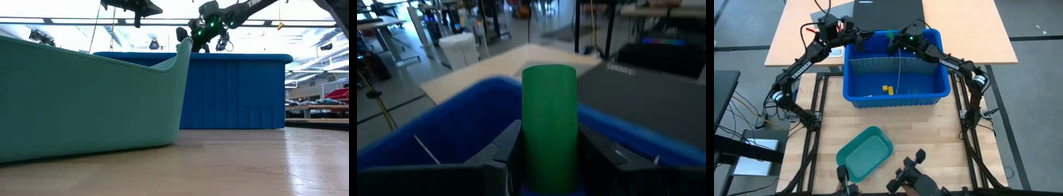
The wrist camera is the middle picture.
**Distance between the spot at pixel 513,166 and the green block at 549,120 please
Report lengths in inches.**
1.2

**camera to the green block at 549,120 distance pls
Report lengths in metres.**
0.091

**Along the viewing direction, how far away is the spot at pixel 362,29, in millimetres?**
2975

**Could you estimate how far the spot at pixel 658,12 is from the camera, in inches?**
61.0

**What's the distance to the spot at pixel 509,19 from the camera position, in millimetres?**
5391

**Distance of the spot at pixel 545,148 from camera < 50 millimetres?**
Nope.

